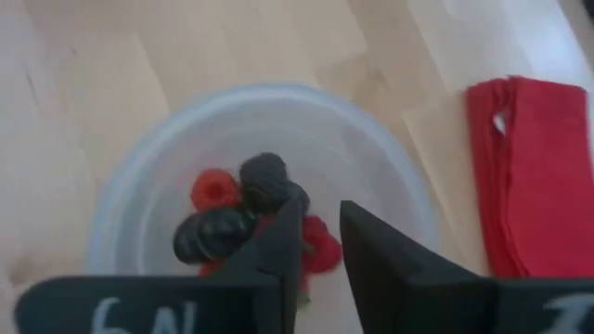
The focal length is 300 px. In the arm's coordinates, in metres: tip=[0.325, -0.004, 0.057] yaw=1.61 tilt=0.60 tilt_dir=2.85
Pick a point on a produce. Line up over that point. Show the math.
Produce: at (243, 206)
Going straight down, the gripper lands at: (289, 221)
Gap right in the picture ≈ -0.028 m
Gap up in the picture ≈ 0.006 m
Picture right, in the arm's axes = (cos(yaw), sin(yaw)) = (cos(1.61), sin(1.61)) = (-0.039, 0.999)
Picture up, in the arm's axes = (-sin(yaw), cos(yaw)) = (-0.999, -0.039)
Move = gap right · picture right + gap up · picture up = -0.028 · (-0.039, 0.999) + 0.006 · (-0.999, -0.039) = (-0.005, -0.028) m
Target = tip + move = (0.325, -0.004) + (-0.005, -0.028) = (0.320, -0.032) m
Distance to move = √((-0.005)² + (-0.028)²) = 0.028 m
Lined up to begin with (within 0.02 m)? 0.028 ≥ 0.02, so no
